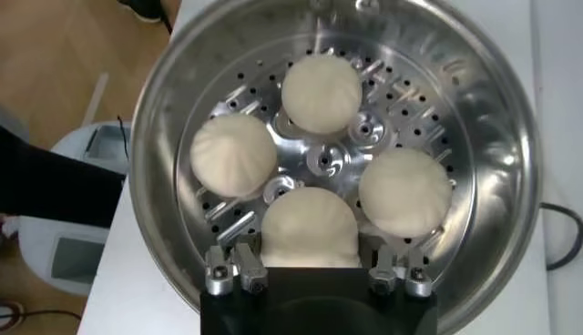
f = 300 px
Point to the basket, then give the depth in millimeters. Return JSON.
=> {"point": [510, 118], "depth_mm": 216}
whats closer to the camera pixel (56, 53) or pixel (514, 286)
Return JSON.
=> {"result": "pixel (514, 286)"}
